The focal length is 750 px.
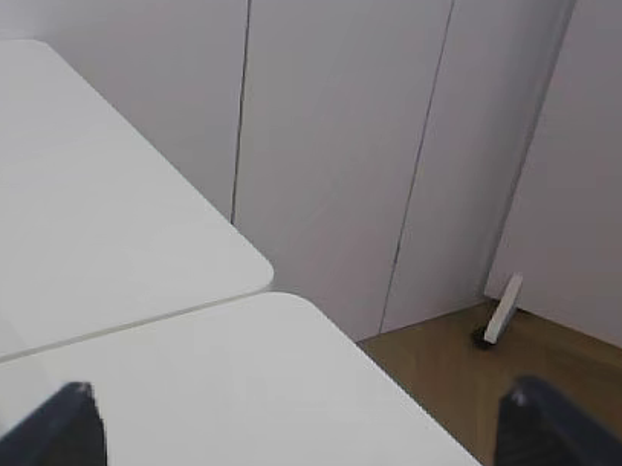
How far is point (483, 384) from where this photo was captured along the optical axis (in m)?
1.539

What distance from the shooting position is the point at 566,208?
1.548 meters

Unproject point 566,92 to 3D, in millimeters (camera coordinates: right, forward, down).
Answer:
(495, 1468, -273)

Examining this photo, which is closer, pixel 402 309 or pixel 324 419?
pixel 324 419

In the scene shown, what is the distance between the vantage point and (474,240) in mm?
1689

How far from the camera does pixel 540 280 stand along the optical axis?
1.644 m

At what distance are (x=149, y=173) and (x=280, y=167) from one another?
0.632 m

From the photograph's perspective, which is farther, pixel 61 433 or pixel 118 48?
pixel 118 48

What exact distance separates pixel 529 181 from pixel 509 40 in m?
0.310

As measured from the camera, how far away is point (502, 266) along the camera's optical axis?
169.2 centimetres

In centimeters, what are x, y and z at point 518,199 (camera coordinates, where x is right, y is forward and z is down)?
(44.5, 161.3, -7.2)

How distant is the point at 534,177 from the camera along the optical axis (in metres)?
1.573

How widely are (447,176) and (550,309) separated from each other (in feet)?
1.303

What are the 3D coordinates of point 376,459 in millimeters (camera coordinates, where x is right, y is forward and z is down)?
(35, 398, 120)

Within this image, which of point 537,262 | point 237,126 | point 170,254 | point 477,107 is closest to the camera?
point 170,254

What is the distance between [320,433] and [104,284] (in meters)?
0.191

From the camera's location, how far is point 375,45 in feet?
4.141

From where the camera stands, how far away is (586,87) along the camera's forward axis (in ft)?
4.721

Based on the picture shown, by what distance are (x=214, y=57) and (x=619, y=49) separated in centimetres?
75.2

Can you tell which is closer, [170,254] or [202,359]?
[202,359]

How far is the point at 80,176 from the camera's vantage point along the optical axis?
0.643 m

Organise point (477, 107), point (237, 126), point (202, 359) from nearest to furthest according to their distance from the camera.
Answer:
point (202, 359) < point (237, 126) < point (477, 107)

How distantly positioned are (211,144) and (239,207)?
139 millimetres
